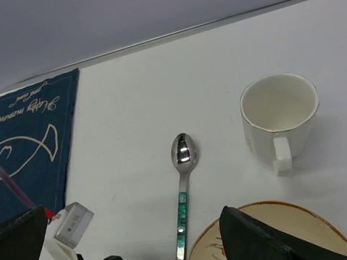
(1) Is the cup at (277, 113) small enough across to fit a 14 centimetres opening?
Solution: yes
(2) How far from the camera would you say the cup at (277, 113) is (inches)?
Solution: 15.1 inches
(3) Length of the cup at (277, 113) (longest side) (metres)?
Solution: 0.119 metres
